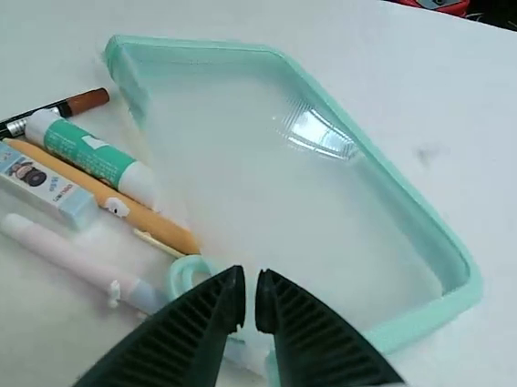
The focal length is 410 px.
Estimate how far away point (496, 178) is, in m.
0.283
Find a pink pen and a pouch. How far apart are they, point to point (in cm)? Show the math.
Pink pen: at (65, 250), depth ≈ 19.0 cm
Pouch: at (264, 174), depth ≈ 24.7 cm
Offset in the image plane ≈ 10.1 cm
Depth offset = 24.7 - 19.0 = 5.7 cm
Total distance = √(offset in the image plane² + depth offset²) = √(10.1² + 5.7²) = 11.6 cm
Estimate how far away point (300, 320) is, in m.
0.105
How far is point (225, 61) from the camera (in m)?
0.296
